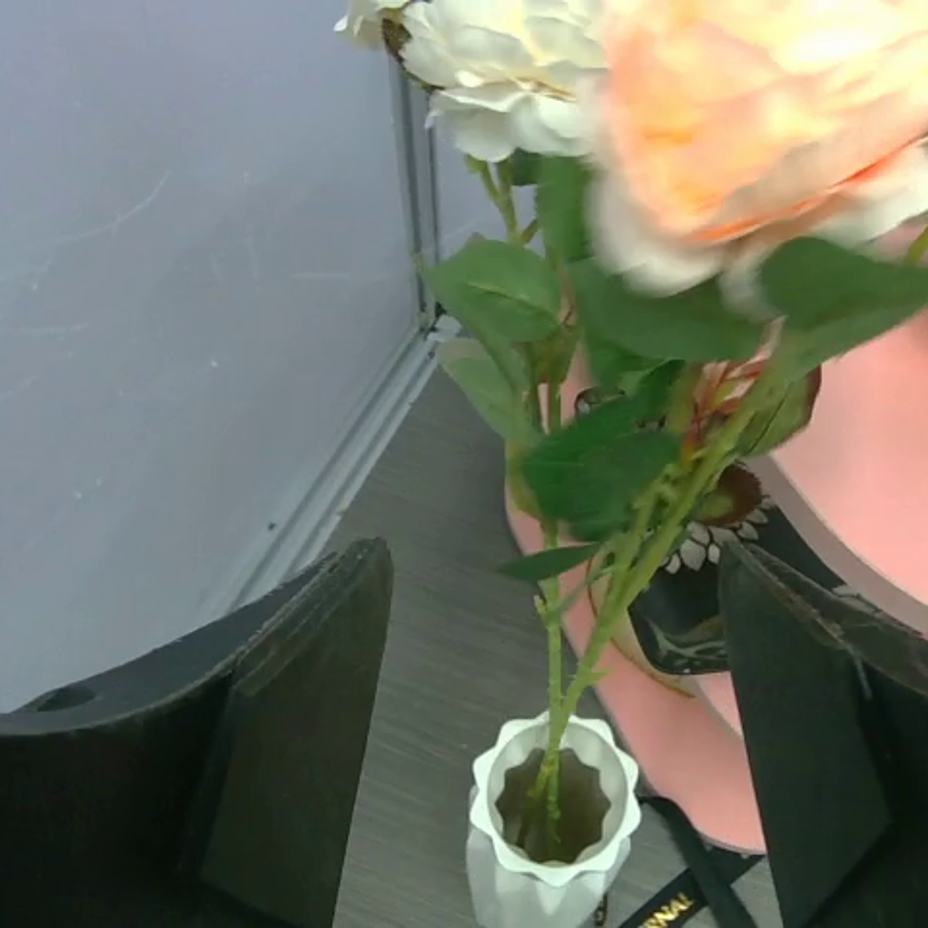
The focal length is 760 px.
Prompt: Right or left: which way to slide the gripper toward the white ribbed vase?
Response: left

